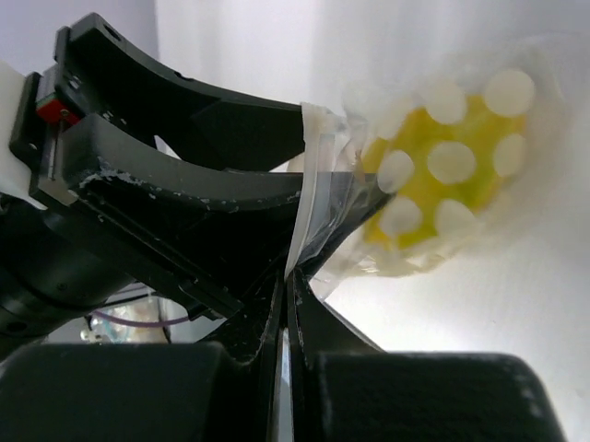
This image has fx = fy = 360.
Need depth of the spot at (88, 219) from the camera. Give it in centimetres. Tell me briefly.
Along the camera's viewing axis, the spot at (88, 219) is 10.3 centimetres out.

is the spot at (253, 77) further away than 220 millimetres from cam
yep

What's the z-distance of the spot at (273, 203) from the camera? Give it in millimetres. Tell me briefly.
From where the picture was taken, the spot at (273, 203) is about 121 millimetres away.

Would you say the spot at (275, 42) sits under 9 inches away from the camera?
nope

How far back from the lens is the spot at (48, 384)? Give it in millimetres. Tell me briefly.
The camera sees the spot at (48, 384) at a depth of 31 millimetres.

